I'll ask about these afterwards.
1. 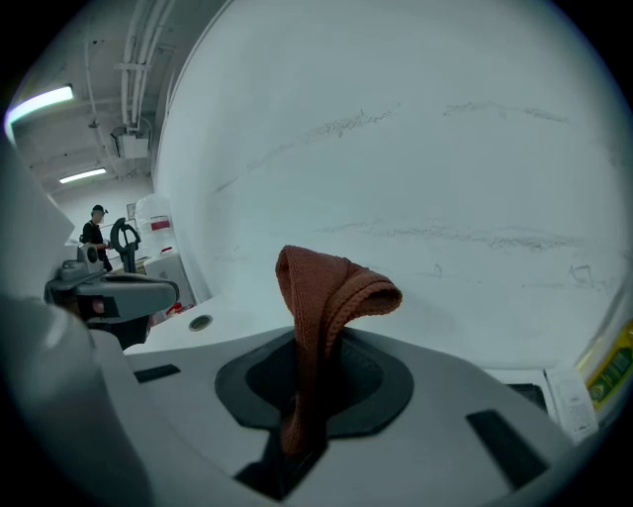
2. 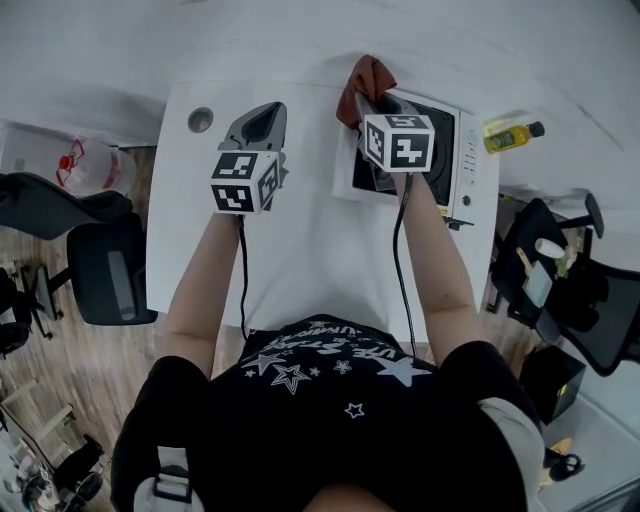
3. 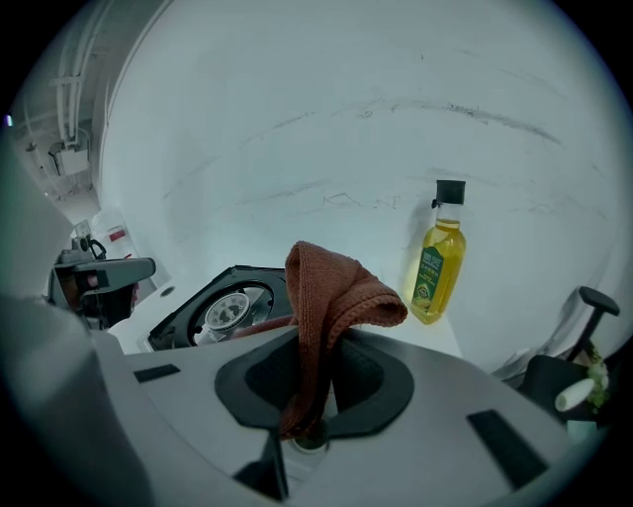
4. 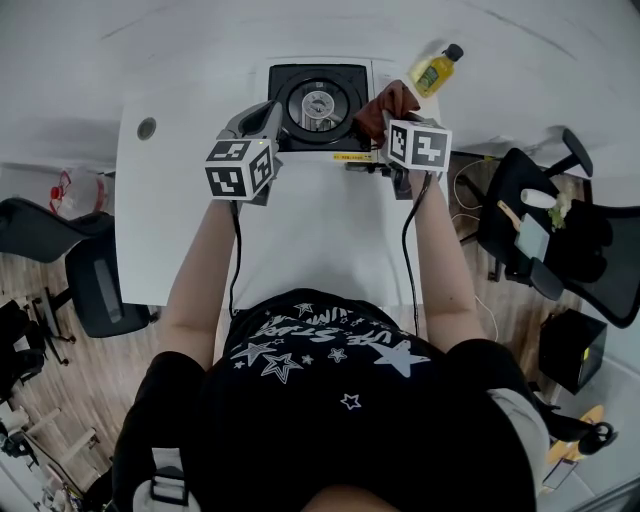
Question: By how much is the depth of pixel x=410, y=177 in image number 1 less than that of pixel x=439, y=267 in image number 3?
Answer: 0.053 m

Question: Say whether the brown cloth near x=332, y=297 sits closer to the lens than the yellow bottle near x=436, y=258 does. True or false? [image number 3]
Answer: true

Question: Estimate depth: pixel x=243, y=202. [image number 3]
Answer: about 0.271 m

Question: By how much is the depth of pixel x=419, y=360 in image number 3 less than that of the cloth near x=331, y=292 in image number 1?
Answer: 0.047 m

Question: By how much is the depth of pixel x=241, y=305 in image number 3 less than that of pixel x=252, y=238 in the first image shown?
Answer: 0.056 m

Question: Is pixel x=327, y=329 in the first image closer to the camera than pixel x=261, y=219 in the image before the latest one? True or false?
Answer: true

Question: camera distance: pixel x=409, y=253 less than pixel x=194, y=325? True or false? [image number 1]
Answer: true

